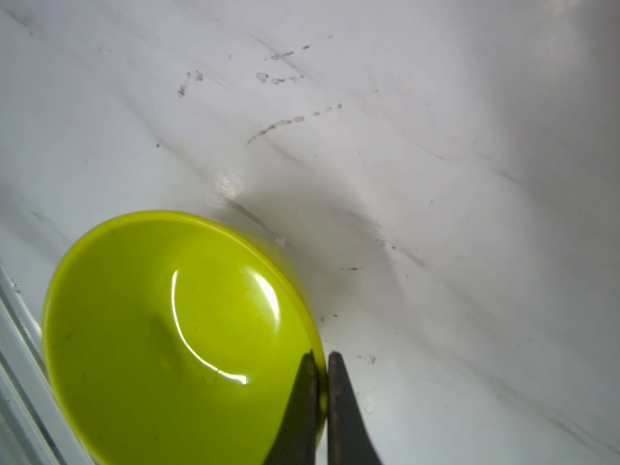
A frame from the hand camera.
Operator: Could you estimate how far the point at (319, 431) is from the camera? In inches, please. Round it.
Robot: About 3 inches.
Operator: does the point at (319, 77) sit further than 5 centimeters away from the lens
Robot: Yes.
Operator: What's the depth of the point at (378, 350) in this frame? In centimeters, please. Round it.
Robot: About 14 centimeters.
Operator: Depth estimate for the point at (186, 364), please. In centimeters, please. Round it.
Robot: About 14 centimeters.
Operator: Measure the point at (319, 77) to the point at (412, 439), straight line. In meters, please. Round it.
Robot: About 0.18 meters.
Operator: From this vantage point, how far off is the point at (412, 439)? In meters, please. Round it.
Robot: About 0.14 meters.
